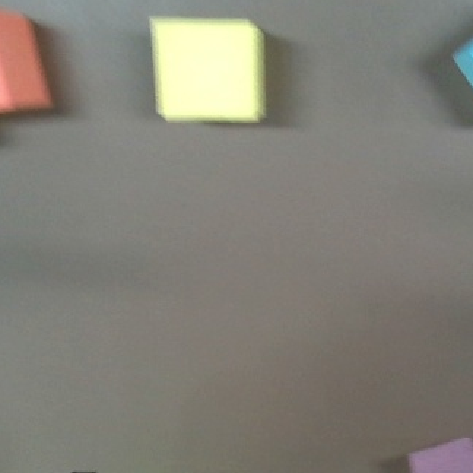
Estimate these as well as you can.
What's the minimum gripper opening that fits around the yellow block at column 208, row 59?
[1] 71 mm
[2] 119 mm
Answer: [1] 71 mm
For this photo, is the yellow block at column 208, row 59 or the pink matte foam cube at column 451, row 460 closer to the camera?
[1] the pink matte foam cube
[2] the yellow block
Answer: [2] the yellow block
